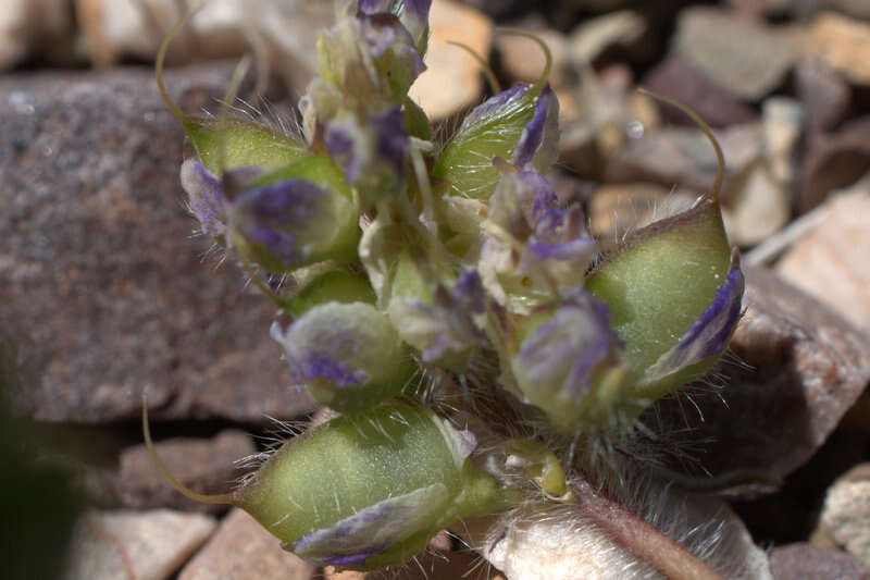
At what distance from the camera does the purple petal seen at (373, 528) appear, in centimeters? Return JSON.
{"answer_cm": 4.6}
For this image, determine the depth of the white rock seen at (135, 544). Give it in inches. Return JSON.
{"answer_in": 2.5}
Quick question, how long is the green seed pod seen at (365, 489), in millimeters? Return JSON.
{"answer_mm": 11}
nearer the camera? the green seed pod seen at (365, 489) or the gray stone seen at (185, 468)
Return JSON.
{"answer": "green seed pod"}
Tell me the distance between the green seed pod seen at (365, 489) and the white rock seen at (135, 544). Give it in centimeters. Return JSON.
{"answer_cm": 2.2}
